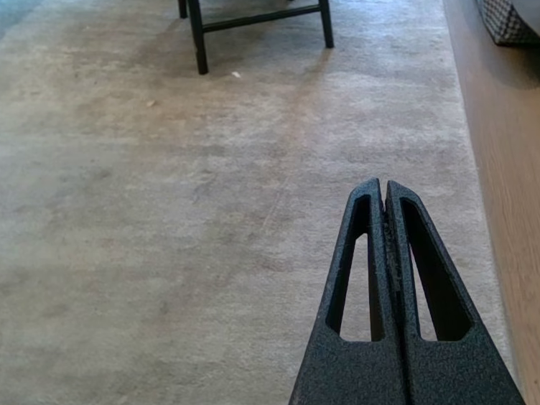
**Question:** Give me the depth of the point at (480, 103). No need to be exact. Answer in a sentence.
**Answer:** It's roughly 1205 millimeters from the lens.

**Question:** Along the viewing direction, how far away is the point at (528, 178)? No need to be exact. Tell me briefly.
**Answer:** 998 millimeters or so.

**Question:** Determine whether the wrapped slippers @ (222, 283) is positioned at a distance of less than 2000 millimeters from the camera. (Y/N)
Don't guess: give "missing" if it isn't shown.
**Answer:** missing

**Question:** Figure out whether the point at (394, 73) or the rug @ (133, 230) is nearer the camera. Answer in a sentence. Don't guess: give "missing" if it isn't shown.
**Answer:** The rug @ (133, 230) is closer.

